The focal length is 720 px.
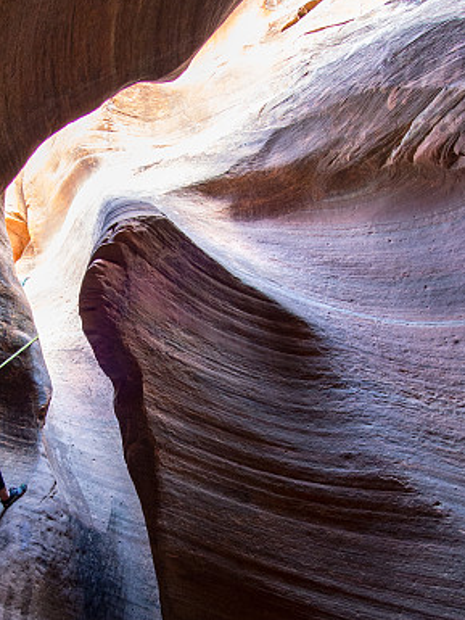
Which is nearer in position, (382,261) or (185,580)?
(185,580)

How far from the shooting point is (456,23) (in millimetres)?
7008

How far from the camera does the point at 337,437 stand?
16.5 feet

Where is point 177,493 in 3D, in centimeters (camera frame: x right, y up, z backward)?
(-38, -129, -492)

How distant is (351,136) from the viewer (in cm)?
757

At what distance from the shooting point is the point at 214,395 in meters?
5.32

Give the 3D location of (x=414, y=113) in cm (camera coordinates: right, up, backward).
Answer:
(159, 172, -697)

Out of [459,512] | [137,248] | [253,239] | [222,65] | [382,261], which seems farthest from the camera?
[222,65]

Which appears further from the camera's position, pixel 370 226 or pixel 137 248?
pixel 370 226

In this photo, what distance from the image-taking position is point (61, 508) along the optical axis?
6110 millimetres

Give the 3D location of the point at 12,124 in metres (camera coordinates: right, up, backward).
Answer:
(-1.27, 1.05, -4.16)

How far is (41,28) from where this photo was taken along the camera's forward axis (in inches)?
164

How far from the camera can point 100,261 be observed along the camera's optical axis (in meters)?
5.34

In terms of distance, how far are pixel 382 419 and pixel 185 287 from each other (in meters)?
1.80

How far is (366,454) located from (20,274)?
9901 millimetres

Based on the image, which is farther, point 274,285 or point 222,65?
point 222,65

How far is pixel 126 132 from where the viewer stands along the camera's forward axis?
13.8 meters

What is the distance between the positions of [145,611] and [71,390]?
3.47 metres

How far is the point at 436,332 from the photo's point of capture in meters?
5.80

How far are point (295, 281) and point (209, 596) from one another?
3.02 metres

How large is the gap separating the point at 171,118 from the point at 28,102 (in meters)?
10.1

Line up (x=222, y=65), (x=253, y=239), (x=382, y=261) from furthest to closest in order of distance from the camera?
1. (x=222, y=65)
2. (x=253, y=239)
3. (x=382, y=261)

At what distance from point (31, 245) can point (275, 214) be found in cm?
731
